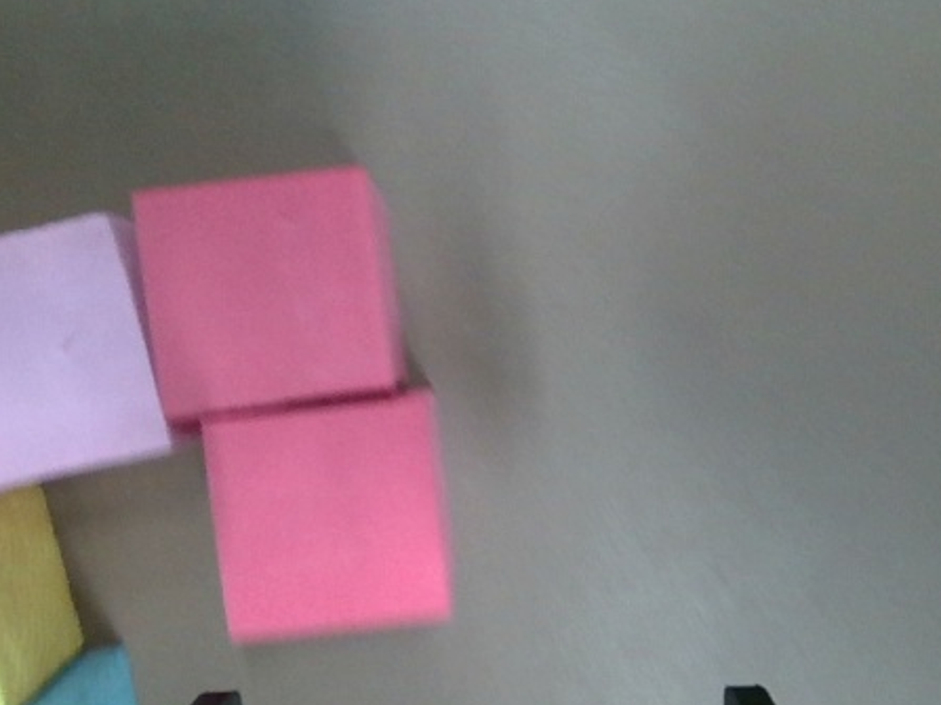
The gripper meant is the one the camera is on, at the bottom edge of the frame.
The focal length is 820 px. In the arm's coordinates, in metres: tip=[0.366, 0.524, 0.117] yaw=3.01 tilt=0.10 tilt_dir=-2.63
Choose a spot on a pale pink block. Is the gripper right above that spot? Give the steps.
Pale pink block: at (17, 325)
Where the gripper would land: (478, 554)
Offset right in the image: about -0.118 m
Offset up in the image: about 0.078 m
Image right, in the arm's axes = (cos(yaw), sin(yaw)) = (cos(3.01), sin(3.01)) = (-0.991, 0.131)
Image up, in the arm's axes = (-sin(yaw), cos(yaw)) = (-0.131, -0.991)
Move = offset right * image right + offset up * image up = -0.118 * (-0.991, 0.131) + 0.078 * (-0.131, -0.991) = (0.107, -0.093) m
New position = tip + move = (0.366, 0.524) + (0.107, -0.093) = (0.473, 0.431) m
Length of the move = sqrt(0.107^2 + (-0.093)^2) = 0.142 m
Lined up (within 0.02 m)? 0.142 >= 0.02, so no
